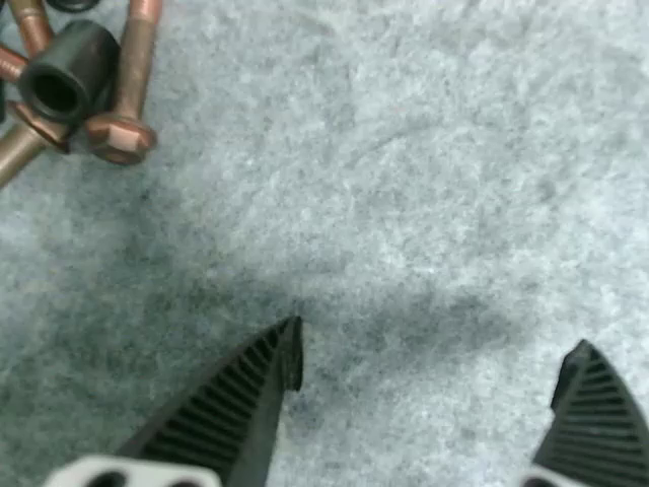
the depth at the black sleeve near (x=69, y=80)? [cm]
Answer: Somewhere near 12 cm.
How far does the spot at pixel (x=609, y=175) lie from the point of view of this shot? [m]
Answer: Its depth is about 0.14 m.
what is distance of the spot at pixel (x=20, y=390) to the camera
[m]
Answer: It's 0.13 m away.
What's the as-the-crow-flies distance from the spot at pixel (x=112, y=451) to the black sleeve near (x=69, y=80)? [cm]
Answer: It comes to 10 cm.
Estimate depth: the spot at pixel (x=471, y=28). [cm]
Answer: Looks like 15 cm.
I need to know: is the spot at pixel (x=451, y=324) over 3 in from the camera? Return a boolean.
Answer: True
